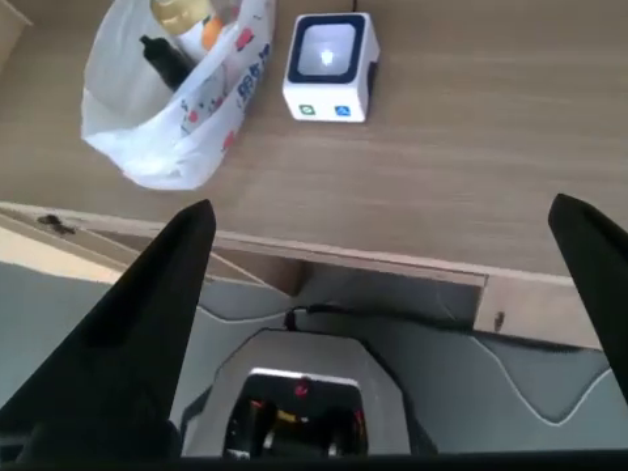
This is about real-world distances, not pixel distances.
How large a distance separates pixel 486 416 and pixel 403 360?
239mm

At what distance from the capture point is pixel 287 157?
0.52 m

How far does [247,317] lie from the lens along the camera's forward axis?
1199mm

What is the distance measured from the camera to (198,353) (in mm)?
1210

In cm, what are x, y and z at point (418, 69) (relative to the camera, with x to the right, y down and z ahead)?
(12.7, -20.2, 51.3)

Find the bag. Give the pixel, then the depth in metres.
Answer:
(172, 124), 0.489 metres

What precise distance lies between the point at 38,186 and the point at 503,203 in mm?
601

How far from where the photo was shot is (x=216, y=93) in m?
0.52

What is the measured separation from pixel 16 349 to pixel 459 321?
1293 mm

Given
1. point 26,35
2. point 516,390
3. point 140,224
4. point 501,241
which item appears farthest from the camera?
point 516,390

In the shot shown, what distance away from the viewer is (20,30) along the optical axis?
763 mm

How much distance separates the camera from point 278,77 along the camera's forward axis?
0.57 m

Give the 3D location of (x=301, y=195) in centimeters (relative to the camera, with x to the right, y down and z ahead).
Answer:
(-1.3, -4.6, 49.4)

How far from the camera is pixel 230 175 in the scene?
532 millimetres

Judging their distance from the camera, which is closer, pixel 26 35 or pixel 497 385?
pixel 26 35

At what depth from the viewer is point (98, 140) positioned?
48.4 cm

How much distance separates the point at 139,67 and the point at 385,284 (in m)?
0.77

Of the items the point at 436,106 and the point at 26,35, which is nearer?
the point at 436,106
